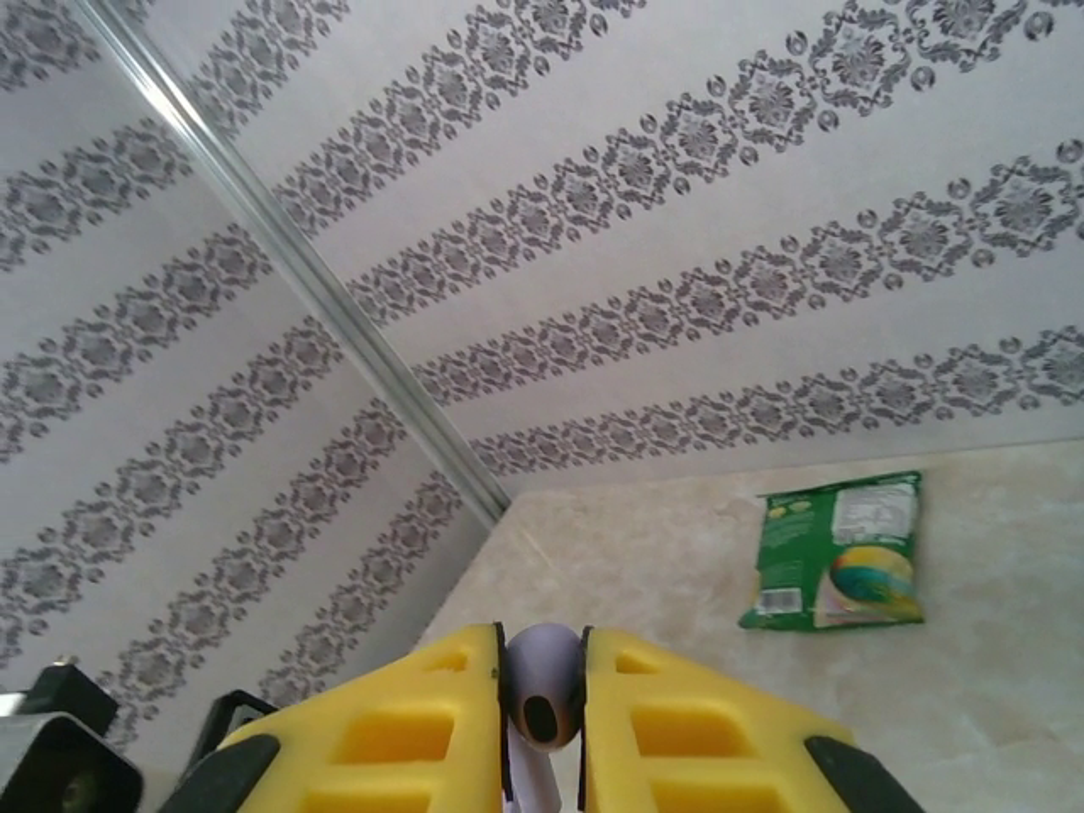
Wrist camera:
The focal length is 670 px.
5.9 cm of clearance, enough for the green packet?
No

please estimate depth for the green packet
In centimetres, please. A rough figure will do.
53

